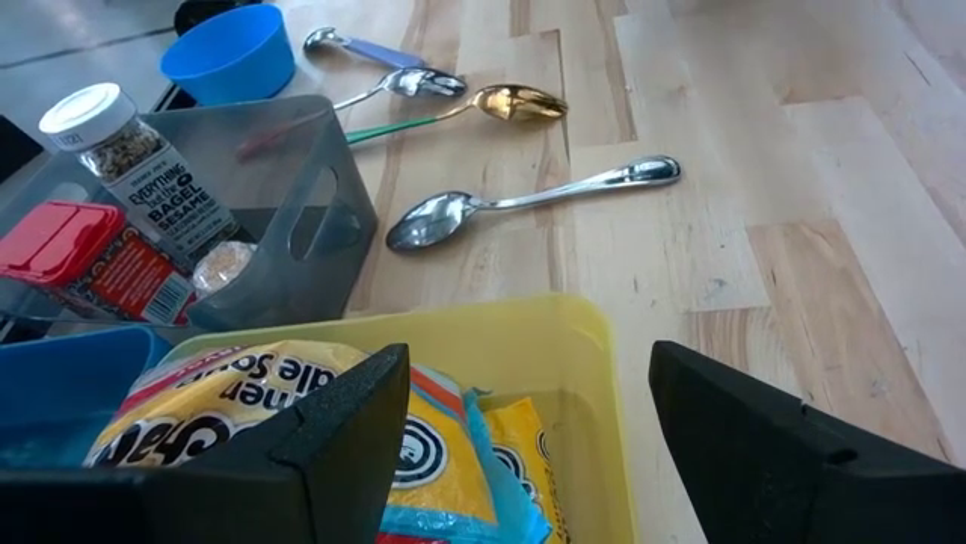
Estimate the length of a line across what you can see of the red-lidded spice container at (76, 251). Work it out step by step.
Physical size ≈ 5.6 cm
Edge pixels: (93, 315), (103, 206)
Size in pixels = √((103 − 93)² + (315 − 206)²) = 109 px
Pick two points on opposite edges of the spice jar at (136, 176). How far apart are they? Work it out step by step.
Physical size ≈ 3.7 cm
Edge pixels: (117, 196), (168, 143)
Size in pixels = √((168 − 117)² + (196 − 143)²) = 74 px
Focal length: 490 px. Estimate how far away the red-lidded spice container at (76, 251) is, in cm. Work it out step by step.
Distance from the camera = focal length × physical size / size in pixels = 490 × 5.6 / 109 = 25.2 cm
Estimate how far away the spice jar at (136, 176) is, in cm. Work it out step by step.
Distance from the camera = focal length × physical size / size in pixels = 490 × 3.7 / 74 = 24.5 cm
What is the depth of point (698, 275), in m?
0.241
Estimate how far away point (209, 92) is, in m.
0.425
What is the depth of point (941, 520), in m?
0.046
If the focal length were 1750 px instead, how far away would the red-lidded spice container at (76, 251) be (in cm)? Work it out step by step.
Distance from the camera = focal length × physical size / size in pixels = 1750 × 5.6 / 109 = 89.9 cm
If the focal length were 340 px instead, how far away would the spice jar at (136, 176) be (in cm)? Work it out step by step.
Distance from the camera = focal length × physical size / size in pixels = 340 × 3.7 / 74 = 17.0 cm
